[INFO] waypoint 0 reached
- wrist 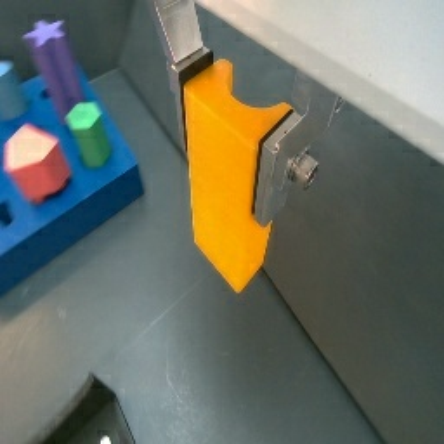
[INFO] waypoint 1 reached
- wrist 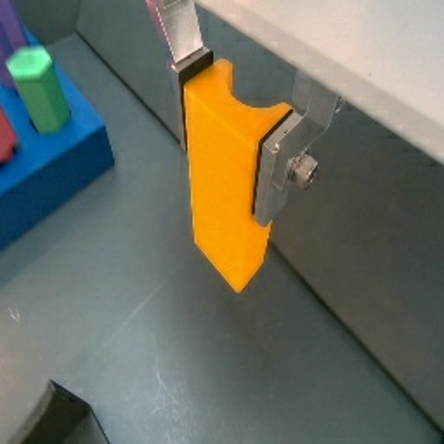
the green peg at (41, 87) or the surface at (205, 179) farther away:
green peg at (41, 87)
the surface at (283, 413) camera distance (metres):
0.23
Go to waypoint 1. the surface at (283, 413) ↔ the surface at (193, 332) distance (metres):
0.10
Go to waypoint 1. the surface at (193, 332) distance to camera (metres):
0.26
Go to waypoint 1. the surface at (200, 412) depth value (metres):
0.23
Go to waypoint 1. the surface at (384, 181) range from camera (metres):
0.24
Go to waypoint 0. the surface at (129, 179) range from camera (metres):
0.38
